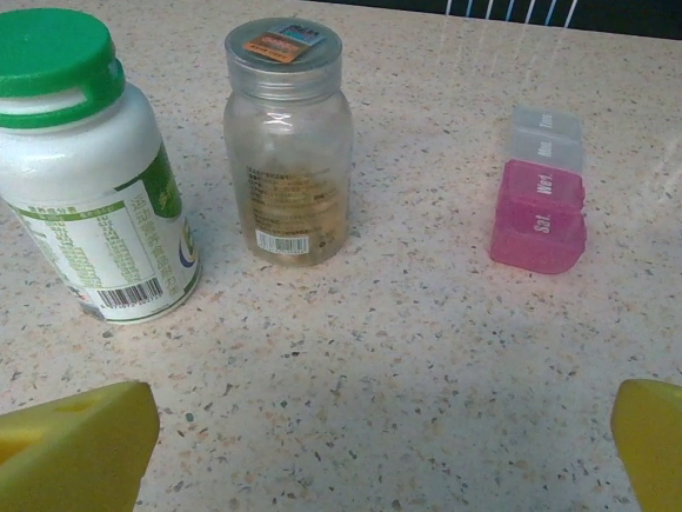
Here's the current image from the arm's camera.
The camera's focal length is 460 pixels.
forward distance from the jaw tips along the gripper's pointing direction to the green cap: 5.8 cm
the green cap left-right relation to gripper: Left
fingers-to-green cap vertical offset, tool frame: Up 6.3 cm
